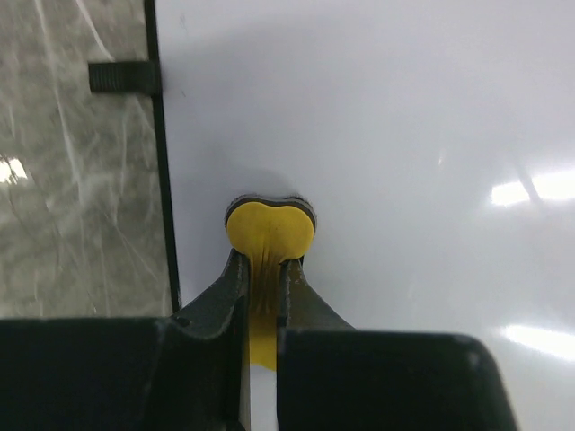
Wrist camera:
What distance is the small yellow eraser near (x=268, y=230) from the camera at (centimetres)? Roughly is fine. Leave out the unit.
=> 13
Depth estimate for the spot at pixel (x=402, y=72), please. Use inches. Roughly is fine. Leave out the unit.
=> 6
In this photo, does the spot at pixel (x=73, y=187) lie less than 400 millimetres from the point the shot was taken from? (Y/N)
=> Y
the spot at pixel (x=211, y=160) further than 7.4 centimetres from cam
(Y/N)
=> Y
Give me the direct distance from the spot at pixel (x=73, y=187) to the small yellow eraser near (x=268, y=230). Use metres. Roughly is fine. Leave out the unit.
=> 0.10
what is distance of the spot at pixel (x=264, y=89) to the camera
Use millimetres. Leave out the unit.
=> 144
